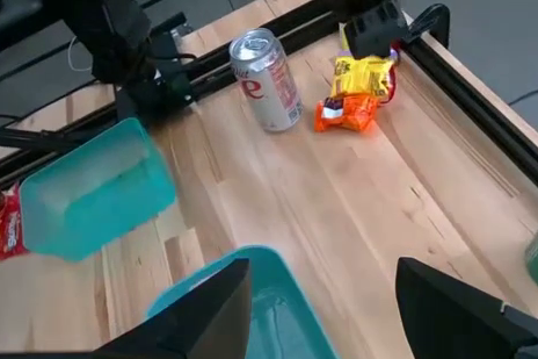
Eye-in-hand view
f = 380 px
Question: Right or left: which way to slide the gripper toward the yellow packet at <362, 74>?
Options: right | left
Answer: right

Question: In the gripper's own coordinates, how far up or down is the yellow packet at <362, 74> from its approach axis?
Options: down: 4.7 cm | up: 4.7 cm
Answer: up: 4.7 cm

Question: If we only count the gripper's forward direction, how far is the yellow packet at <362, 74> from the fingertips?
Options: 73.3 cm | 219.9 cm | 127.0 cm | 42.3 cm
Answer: 42.3 cm

